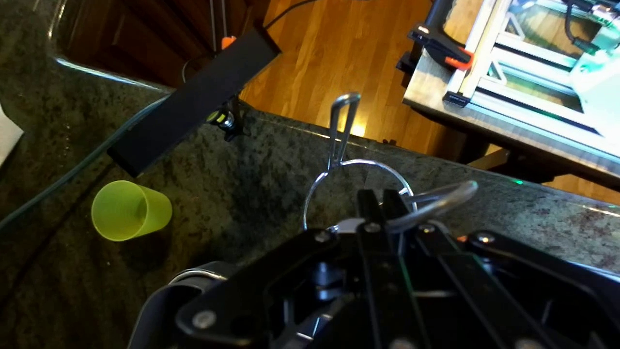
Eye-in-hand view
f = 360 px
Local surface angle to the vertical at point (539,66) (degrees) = 83
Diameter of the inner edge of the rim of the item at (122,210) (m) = 0.071
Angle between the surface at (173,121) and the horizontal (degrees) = 21
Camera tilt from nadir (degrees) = 10
